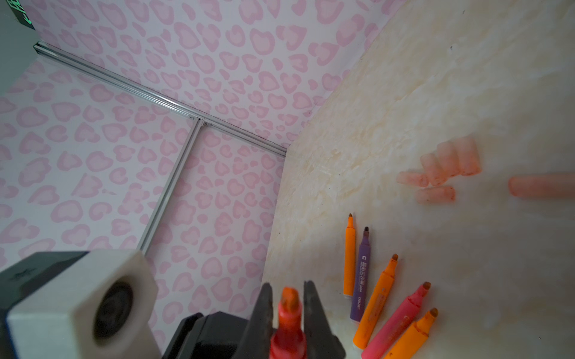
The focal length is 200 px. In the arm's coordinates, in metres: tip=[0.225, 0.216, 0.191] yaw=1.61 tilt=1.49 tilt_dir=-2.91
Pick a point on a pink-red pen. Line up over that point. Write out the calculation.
Pink-red pen: pixel (287, 332)
Spot straight below the gripper: (283, 295)
Error right in the picture ≈ 0.005 m
Error up in the picture ≈ -0.016 m
Picture right, in the arm's axes = (cos(yaw), sin(yaw)) = (cos(1.61), sin(1.61)) = (-0.039, 0.999)
Picture up, in the arm's axes = (-sin(yaw), cos(yaw)) = (-0.999, -0.039)
Move = error right × picture right + error up × picture up = 0.005 × (-0.039, 0.999) + (-0.016) × (-0.999, -0.039) = (0.016, 0.006) m
Goal = tip + move = (0.225, 0.216) + (0.016, 0.006) = (0.241, 0.222) m
Distance to move = √(0.016² + 0.006²) = 0.017 m
Already lined up (within 0.02 m)? 0.017 < 0.02, so yes
